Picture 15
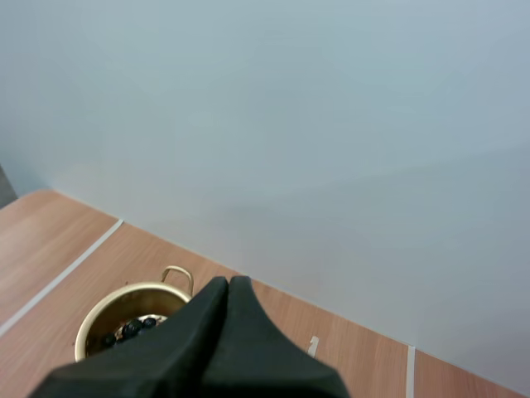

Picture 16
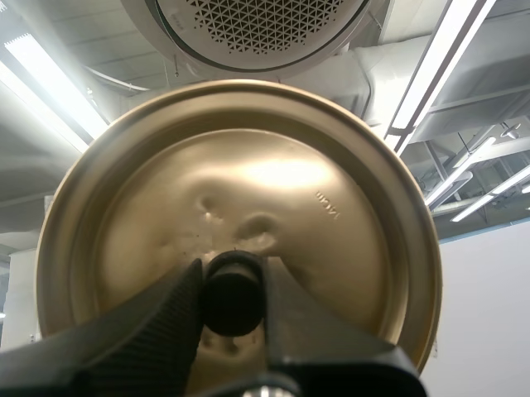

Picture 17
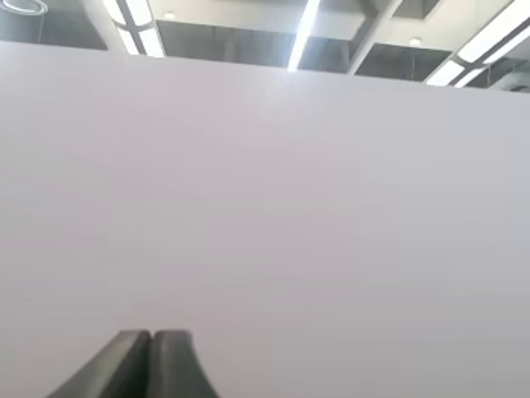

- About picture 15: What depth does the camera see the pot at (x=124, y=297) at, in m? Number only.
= 0.486
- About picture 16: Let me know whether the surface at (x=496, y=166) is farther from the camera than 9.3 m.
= No
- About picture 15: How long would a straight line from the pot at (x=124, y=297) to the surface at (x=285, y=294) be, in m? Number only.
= 0.280
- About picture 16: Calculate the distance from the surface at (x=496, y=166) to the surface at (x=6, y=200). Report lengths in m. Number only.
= 6.145
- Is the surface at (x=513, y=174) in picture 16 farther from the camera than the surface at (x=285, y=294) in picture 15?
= Yes
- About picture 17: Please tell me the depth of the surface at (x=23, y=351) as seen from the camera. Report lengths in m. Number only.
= 0.593
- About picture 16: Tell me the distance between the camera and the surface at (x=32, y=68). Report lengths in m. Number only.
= 1.243
